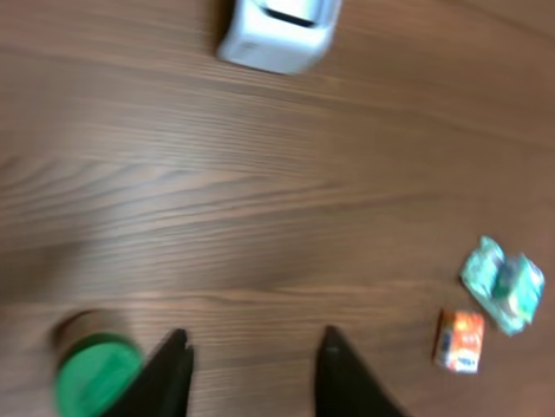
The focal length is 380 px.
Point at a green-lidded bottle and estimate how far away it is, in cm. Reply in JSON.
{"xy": [102, 358], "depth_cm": 26.6}
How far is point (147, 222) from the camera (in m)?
0.361
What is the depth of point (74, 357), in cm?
26.1
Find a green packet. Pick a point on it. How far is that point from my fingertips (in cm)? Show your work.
Where the fingertips would meet: pixel (230, 349), depth ≈ 9.5 cm
Green packet: pixel (503, 279), depth ≈ 51.2 cm
Ahead = object depth − fingertip depth = 51.2 − 9.5 = 41.7 cm
Right of the fingertips ≈ 36.5 cm
Down from the fingertips ≈ 5.5 cm
Distance = √(ahead² + right² + down²) = √(41.7² + 36.5² + 5.5²) = 55.7 cm
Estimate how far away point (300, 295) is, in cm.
43.1
